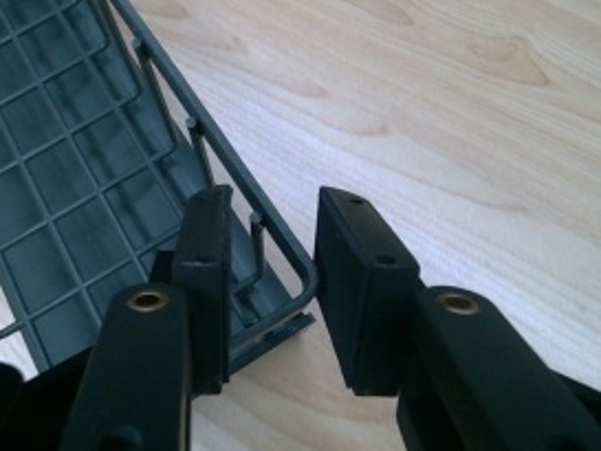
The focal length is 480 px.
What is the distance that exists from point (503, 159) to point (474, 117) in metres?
0.023

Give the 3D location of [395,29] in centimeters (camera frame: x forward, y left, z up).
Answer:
(23.7, -4.5, 9.5)

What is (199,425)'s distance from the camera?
0.178 metres

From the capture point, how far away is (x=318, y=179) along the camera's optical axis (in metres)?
0.211

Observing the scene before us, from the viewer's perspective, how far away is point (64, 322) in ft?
0.609

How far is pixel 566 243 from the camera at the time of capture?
0.208 metres

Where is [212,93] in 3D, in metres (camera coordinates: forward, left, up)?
(0.222, 0.042, 0.063)

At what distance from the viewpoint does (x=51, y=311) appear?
18.6 centimetres

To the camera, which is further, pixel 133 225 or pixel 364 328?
pixel 133 225

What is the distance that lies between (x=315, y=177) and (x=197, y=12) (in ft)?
0.357

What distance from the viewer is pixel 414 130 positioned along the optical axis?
0.220 meters

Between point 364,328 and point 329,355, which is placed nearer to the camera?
point 364,328

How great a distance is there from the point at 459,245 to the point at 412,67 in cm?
8.7

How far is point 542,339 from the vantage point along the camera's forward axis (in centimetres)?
19.5

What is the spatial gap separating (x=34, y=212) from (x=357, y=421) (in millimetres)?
163

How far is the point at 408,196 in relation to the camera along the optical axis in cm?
21.1

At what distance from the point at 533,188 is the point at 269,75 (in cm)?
12.5

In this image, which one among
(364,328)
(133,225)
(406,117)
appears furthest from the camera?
(406,117)

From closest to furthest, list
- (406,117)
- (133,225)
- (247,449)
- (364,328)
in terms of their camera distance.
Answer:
(364,328) < (247,449) < (133,225) < (406,117)

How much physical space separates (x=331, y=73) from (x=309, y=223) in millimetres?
75

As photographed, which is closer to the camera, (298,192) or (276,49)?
(298,192)

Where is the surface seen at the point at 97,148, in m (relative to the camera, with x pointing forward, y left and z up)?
(0.211, 0.094, 0.036)

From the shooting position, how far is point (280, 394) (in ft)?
0.602
